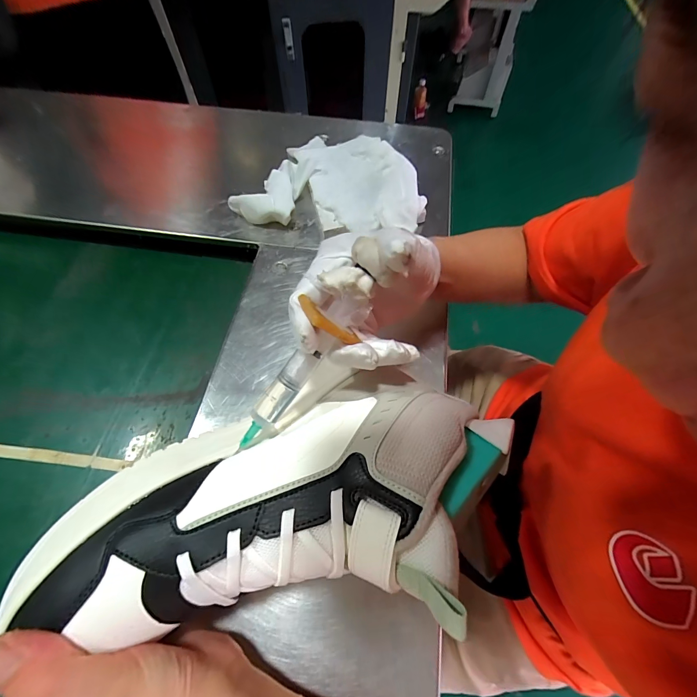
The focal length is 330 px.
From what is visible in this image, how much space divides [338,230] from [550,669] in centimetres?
54.2

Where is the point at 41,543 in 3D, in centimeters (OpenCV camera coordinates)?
(-15.6, 9.9, 16.8)

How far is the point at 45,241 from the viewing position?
1.543 feet

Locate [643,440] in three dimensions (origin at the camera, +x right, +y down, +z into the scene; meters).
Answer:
(0.172, 0.053, 0.193)

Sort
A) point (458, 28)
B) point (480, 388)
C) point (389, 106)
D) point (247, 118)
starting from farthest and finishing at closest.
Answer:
point (458, 28)
point (389, 106)
point (247, 118)
point (480, 388)

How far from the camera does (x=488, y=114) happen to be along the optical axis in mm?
1867

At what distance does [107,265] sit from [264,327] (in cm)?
26.2

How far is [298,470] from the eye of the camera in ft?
0.602

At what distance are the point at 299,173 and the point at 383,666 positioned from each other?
0.520 m

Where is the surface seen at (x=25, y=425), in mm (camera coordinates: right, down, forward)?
(-335, 80, 344)

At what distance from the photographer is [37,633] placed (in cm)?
14.0

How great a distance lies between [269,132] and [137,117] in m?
0.255

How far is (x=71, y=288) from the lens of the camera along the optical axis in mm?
422

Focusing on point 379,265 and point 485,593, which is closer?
point 379,265

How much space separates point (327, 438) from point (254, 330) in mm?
199

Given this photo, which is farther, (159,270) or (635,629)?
(159,270)

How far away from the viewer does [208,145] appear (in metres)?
0.670

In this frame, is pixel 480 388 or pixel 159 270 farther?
pixel 480 388

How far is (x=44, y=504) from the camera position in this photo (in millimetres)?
309

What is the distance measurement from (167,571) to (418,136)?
0.603 metres

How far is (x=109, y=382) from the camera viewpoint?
1.191 ft

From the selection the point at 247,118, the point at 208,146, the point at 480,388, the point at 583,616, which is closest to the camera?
the point at 583,616

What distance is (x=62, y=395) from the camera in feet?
1.173
